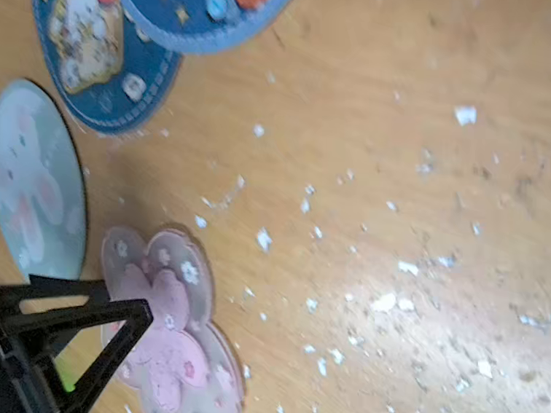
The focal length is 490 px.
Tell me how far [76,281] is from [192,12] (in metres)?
0.200

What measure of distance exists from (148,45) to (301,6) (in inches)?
4.32

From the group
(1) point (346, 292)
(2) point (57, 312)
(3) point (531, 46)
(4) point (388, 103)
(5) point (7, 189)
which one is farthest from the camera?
(5) point (7, 189)

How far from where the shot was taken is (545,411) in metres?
0.177

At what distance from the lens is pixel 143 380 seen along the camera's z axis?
0.346 metres

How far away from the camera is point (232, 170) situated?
0.258 meters

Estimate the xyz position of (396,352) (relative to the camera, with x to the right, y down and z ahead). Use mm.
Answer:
(52, 59, 212)

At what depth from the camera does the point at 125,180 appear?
0.321 m

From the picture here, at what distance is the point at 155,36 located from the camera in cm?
27.7

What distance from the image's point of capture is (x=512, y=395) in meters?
0.183

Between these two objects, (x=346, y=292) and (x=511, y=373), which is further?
(x=346, y=292)

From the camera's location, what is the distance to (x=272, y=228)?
0.808 ft

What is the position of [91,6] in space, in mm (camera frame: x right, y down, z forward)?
(-120, -120, 316)

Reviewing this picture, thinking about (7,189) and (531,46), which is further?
(7,189)

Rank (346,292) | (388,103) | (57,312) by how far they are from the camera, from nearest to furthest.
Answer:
1. (388,103)
2. (346,292)
3. (57,312)

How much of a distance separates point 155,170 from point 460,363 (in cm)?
19.7

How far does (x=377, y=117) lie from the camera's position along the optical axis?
0.662 ft

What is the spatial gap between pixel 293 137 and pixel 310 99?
1.8 cm

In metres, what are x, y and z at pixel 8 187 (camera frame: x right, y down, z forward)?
(-0.248, -0.016, 0.442)

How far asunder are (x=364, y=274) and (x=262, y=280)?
0.061 meters

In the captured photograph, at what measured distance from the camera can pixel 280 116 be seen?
23.3 cm

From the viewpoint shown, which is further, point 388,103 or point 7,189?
point 7,189

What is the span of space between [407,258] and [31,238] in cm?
35.3
